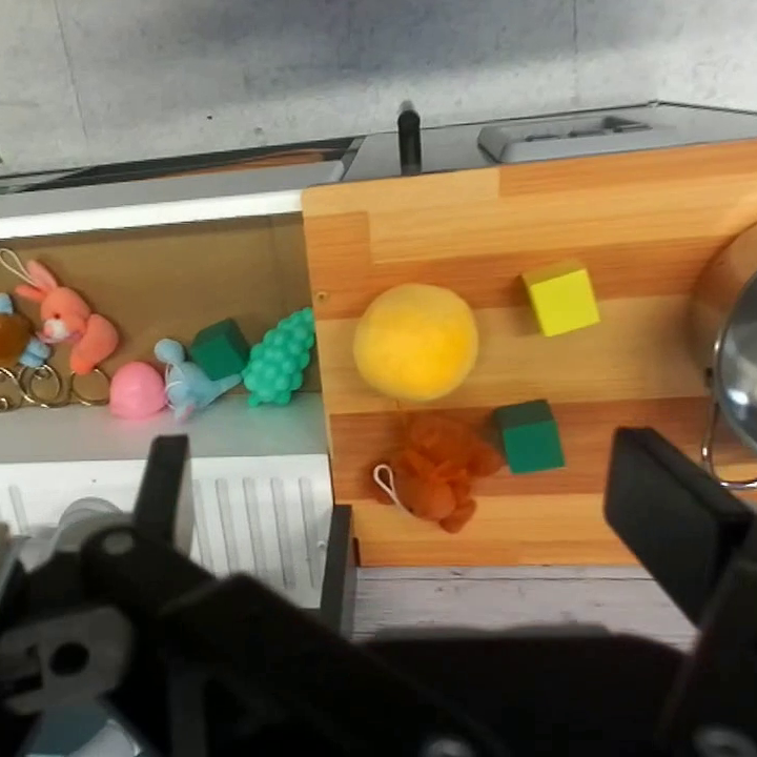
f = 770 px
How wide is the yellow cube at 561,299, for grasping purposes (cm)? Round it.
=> 3 centimetres wide.
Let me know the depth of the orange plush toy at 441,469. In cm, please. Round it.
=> That's 43 centimetres.
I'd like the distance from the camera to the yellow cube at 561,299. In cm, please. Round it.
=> That's 39 centimetres.
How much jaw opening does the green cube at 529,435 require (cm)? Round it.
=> Looks like 3 centimetres.
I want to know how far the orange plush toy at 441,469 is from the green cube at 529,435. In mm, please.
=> Estimated: 52 millimetres.
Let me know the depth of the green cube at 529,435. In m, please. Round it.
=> 0.43 metres from the camera.
